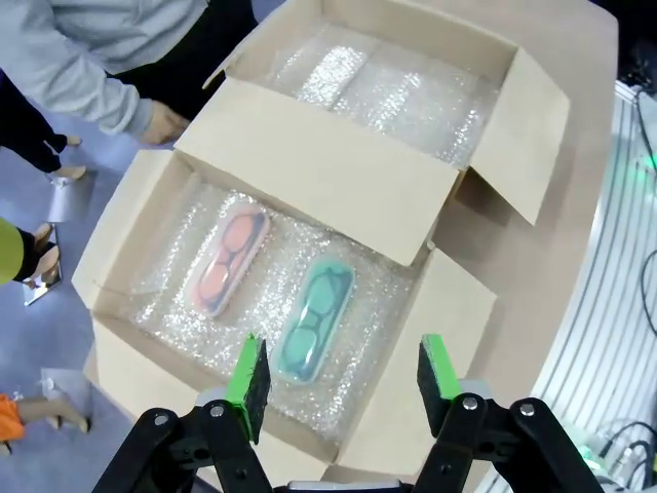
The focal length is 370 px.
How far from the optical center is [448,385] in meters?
0.11

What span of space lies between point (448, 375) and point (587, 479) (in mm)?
59

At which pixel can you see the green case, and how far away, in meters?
[315,321], 0.457 meters

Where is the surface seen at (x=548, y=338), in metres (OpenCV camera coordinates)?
(0.295, 0.115, 0.429)

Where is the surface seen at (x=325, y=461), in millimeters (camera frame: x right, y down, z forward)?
(-3, 216, 342)

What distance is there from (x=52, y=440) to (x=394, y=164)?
83.00 inches

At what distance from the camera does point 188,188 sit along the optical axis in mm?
547

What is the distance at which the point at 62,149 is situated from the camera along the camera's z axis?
1628mm

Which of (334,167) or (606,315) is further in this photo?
(606,315)

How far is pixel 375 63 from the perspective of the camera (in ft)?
1.83

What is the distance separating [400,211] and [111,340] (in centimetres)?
40.2

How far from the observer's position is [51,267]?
4.781ft

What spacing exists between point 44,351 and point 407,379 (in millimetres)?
1894

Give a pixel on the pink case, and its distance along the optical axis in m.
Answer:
(228, 260), 0.509 m

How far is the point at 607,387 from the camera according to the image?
0.52m

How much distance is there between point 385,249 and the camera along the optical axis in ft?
1.43

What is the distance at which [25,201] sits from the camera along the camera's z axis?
5.548ft

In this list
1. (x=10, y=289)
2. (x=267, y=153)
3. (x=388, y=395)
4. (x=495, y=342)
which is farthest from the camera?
(x=10, y=289)

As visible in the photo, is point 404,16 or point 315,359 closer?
point 315,359
